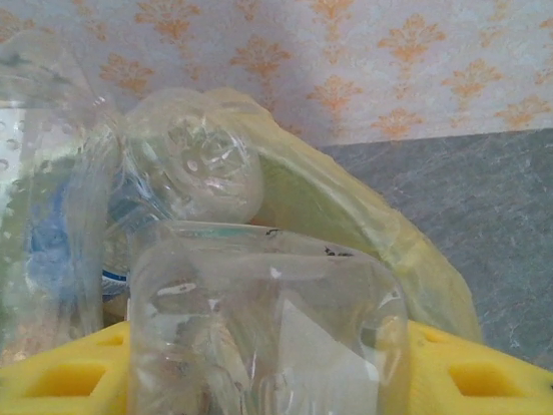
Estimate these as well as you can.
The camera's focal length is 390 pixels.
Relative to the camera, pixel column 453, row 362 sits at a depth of 7.2 centimeters.
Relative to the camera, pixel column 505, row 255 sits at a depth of 42.1 centimeters.
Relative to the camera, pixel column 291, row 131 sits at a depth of 48.6 centimeters.
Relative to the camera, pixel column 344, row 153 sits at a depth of 50.3 centimeters.
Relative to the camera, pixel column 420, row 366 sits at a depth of 7.1 centimeters.
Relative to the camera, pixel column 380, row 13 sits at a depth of 33.4 centimeters.
